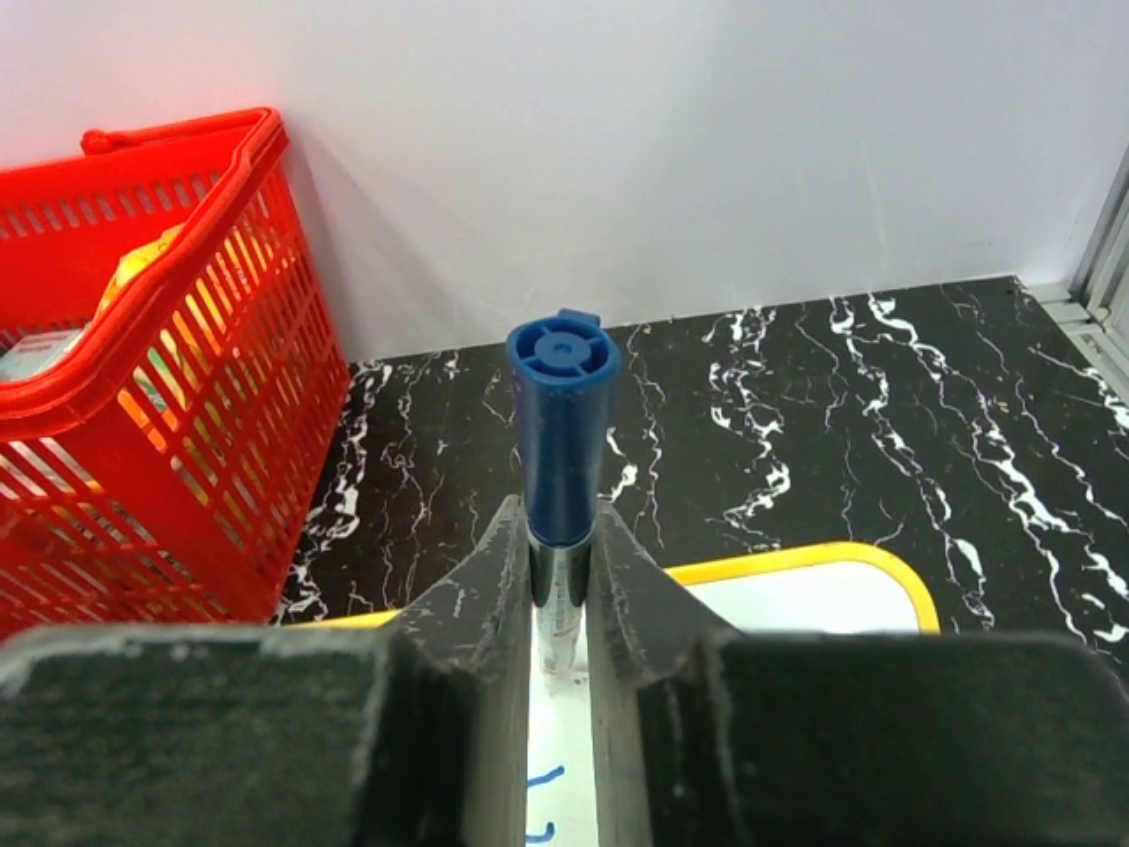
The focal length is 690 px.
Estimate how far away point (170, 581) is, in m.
0.418
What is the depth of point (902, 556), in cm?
42.7
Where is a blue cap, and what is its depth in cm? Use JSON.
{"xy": [561, 357], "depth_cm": 8.1}
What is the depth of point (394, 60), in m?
0.484
